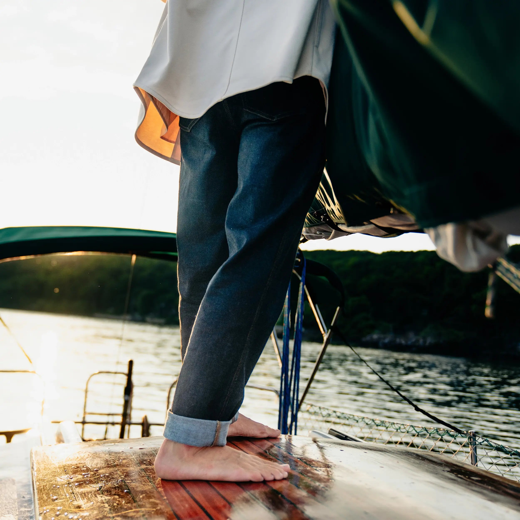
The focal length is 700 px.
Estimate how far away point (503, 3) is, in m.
0.920
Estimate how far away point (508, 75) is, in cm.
91.9
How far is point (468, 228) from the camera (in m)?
1.051
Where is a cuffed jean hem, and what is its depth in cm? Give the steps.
Position in the image: (196, 430)
Opposite edges: (164, 428), (227, 432)
Size in pixels = sqrt((227 - 164)^2 + (432 - 428)^2) = 63 px
Physical size ≈ 12.0 cm
Depth = focal length * physical size / size in pixels = 700 * 12.0 / 63 = 133.3 cm
